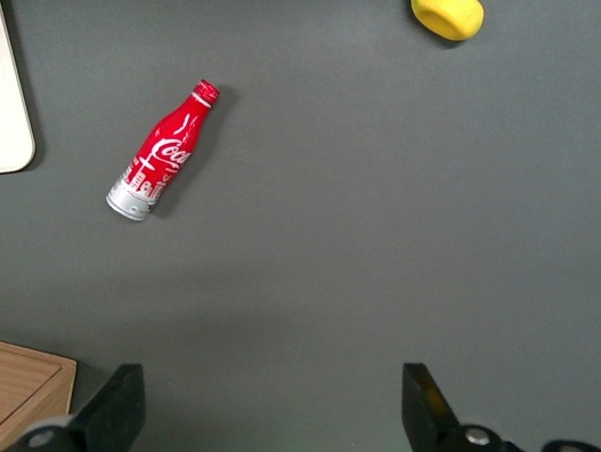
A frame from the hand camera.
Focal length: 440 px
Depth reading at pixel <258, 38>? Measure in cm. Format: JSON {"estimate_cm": 54.3}
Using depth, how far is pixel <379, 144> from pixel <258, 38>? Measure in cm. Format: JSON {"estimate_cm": 20.3}
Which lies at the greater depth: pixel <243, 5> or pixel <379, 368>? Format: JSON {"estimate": "pixel <379, 368>"}
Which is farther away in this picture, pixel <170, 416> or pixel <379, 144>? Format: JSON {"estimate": "pixel <170, 416>"}
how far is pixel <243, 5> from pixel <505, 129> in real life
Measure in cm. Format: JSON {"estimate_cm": 36.7}
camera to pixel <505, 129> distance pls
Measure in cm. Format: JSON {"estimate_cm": 56.5}
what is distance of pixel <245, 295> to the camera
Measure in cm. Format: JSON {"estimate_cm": 62.1}
